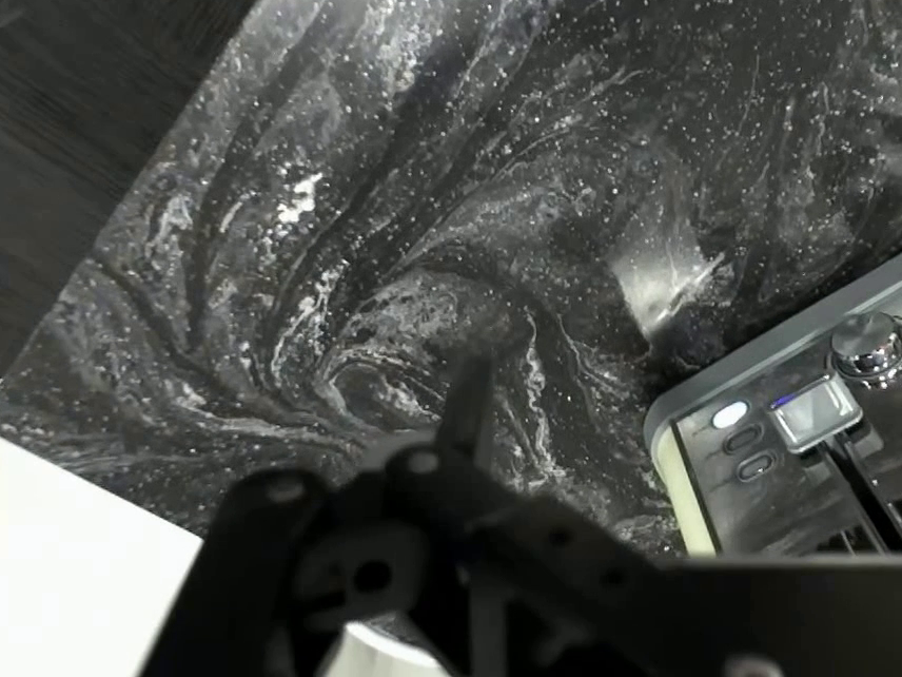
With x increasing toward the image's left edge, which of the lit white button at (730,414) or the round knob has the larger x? The lit white button.
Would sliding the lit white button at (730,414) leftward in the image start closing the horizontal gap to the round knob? No.
